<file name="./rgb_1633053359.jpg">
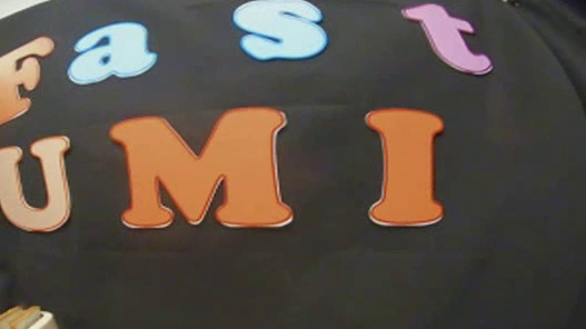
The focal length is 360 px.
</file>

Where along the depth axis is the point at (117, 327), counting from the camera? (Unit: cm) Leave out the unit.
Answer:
65.6
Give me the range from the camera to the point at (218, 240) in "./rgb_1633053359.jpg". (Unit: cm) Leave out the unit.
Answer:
66.3
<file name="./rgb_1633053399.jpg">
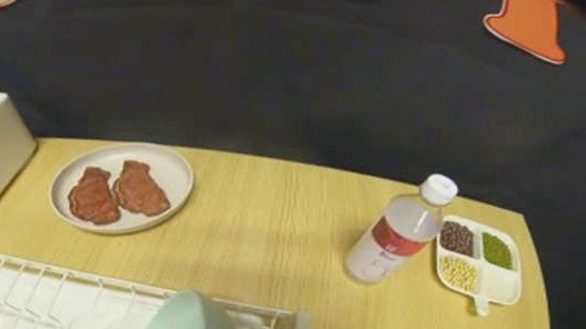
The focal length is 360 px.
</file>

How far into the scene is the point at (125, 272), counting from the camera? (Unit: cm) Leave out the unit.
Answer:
36.2
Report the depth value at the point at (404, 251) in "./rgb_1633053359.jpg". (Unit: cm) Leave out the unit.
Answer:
68.3
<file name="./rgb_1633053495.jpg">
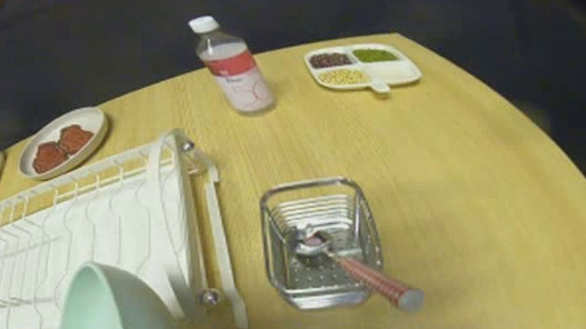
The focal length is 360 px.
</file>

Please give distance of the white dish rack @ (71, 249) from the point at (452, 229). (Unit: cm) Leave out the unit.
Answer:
45.8
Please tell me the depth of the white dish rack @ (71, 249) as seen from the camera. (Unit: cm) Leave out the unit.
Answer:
39.4
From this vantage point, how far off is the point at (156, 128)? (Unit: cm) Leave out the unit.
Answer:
52.9
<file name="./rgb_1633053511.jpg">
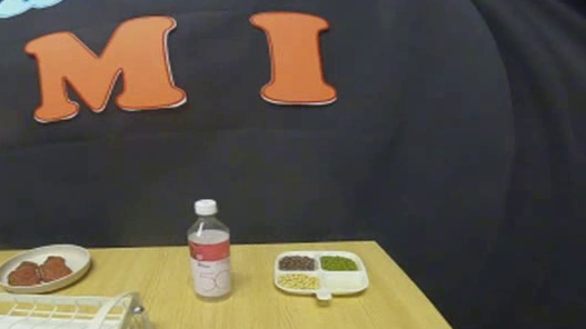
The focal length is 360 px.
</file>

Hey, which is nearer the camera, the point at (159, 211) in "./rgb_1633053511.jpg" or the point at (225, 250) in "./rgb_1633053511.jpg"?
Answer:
point at (225, 250) in "./rgb_1633053511.jpg"
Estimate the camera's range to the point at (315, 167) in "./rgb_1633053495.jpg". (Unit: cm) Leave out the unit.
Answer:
43.5
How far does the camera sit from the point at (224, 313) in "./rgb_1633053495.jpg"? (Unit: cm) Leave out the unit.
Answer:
32.0
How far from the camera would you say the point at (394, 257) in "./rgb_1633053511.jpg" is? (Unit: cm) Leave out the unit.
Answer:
84.6
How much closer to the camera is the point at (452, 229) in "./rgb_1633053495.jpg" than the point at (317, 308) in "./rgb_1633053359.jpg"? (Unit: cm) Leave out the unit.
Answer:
32.3
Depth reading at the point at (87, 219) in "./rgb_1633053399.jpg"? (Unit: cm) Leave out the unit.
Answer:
39.4
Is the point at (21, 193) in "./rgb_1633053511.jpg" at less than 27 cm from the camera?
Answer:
no
